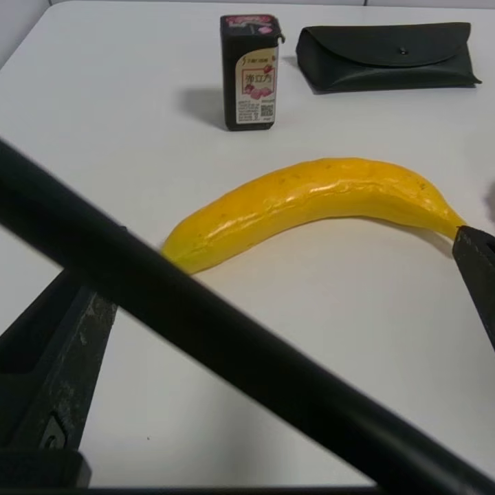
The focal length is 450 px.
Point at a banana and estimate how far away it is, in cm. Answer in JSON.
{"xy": [313, 200], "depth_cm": 27.6}
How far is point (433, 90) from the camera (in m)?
0.425
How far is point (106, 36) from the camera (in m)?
0.493
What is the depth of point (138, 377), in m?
0.226
